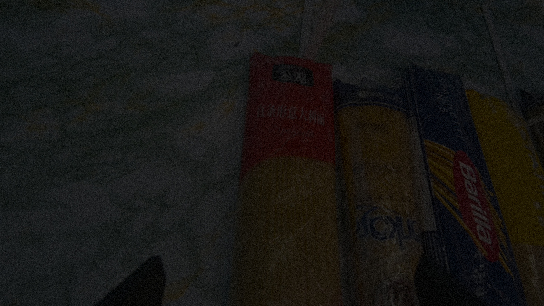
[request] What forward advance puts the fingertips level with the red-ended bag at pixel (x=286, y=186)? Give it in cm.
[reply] Close to 9.2 centimetres.
